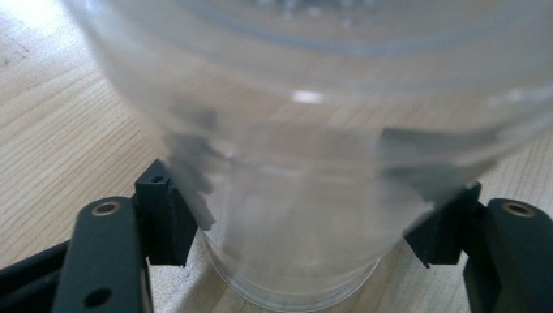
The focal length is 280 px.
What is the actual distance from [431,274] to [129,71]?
149mm

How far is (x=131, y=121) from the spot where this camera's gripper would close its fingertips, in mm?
77

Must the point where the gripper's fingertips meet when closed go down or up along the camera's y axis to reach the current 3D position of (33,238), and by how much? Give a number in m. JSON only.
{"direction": "down", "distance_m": 0.024}

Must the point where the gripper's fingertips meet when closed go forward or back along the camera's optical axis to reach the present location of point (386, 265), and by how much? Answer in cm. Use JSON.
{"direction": "back", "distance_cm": 2.4}

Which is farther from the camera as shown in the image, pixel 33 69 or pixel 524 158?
pixel 33 69

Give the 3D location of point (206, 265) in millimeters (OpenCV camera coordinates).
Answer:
(-22, 34, 89)

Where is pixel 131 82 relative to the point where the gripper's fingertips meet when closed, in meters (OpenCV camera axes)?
(-0.075, -0.039, 0.013)

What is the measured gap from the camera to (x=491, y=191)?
105 millimetres

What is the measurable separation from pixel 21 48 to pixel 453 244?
8.47 inches

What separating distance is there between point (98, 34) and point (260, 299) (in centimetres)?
15.5

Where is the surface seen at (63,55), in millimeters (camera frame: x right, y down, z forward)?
(-112, -53, 148)

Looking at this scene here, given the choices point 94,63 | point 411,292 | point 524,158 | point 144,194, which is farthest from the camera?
point 94,63

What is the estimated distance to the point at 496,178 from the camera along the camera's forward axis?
0.356 ft

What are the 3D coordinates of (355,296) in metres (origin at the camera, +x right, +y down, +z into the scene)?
(0.024, 0.042, 0.083)

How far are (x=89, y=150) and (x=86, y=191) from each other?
19 millimetres

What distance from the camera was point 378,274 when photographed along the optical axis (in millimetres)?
90

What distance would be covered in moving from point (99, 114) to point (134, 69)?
0.026 metres

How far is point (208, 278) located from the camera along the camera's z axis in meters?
0.092

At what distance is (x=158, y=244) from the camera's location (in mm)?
75

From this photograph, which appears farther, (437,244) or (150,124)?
(150,124)

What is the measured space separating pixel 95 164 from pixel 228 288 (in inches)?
3.10

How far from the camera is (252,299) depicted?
8.0 centimetres

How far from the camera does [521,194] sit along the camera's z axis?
10.9cm

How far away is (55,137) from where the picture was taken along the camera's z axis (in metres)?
0.125

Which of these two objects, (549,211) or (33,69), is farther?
(33,69)

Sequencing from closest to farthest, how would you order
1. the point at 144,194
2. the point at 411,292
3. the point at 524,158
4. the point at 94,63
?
the point at 144,194 < the point at 411,292 < the point at 524,158 < the point at 94,63

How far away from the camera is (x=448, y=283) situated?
0.095 meters
